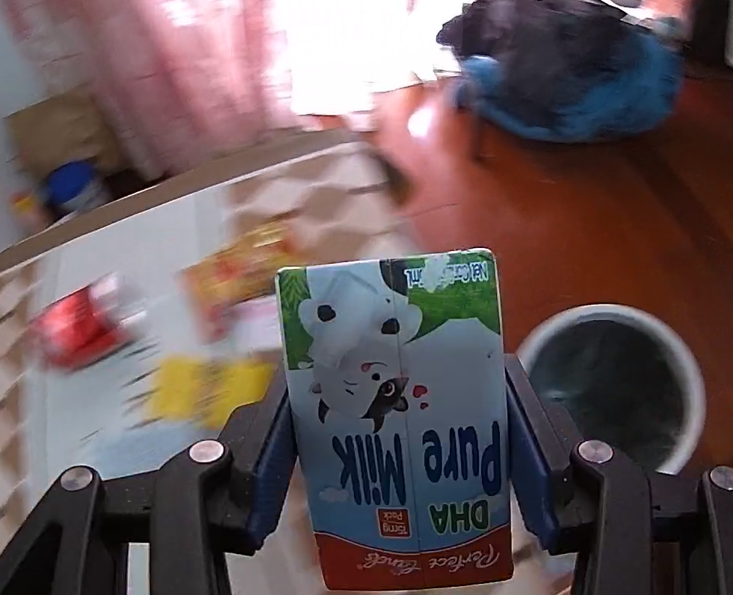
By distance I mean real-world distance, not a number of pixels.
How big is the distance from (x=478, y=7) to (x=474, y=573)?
1.242 m

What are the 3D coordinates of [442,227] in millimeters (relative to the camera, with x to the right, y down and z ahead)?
(165, -152, 976)

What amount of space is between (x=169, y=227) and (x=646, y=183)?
105.7 centimetres

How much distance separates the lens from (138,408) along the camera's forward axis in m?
0.366

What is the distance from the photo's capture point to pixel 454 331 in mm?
97

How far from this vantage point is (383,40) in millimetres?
1056

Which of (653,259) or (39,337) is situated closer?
(39,337)

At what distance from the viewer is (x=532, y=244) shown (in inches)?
36.20

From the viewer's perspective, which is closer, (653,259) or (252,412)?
(252,412)

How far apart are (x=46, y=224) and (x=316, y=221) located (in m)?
0.973

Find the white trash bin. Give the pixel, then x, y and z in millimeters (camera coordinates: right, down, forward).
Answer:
[616,395], at (380, 162, 618)

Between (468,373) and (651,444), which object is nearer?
(468,373)

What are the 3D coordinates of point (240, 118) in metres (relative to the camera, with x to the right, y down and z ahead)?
(-0.317, -0.430, 1.029)

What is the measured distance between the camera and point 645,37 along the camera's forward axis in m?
0.832

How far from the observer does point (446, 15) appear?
3.406 feet

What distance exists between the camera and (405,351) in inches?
3.87

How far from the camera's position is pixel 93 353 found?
0.366 meters

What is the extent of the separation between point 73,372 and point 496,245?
2.654 feet

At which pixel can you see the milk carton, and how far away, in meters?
(396, 410), 0.098 meters
